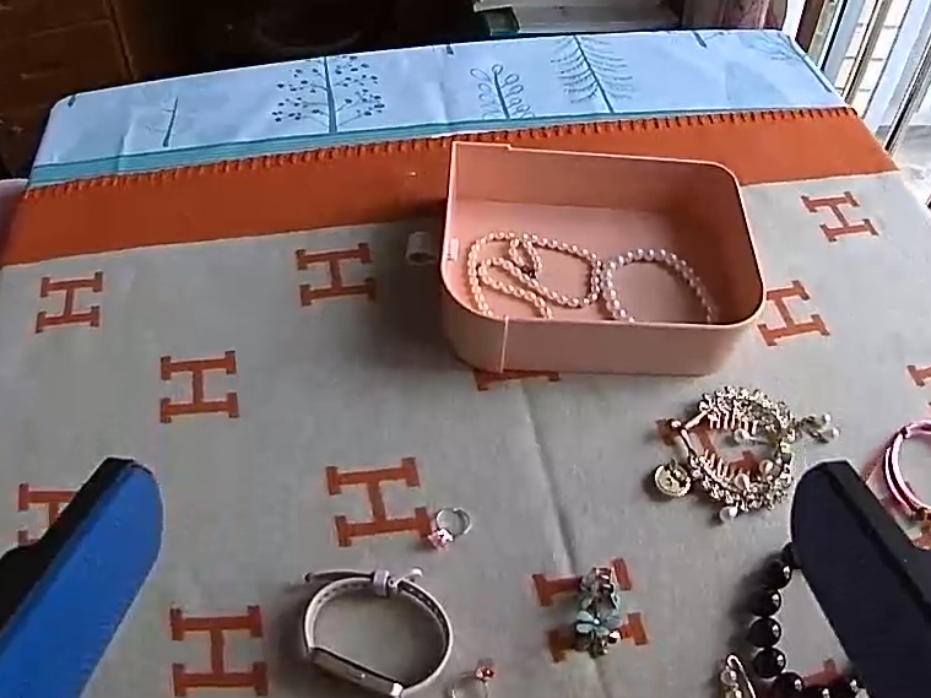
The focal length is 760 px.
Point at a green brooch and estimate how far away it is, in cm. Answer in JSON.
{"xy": [596, 609], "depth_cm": 31.1}
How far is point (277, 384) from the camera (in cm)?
39.3
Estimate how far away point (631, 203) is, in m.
0.475
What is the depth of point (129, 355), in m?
0.401
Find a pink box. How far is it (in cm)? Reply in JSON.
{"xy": [602, 336], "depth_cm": 37.5}
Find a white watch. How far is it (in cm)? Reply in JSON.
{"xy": [375, 633], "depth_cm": 30.7}
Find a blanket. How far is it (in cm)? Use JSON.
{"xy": [253, 406], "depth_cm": 38.3}
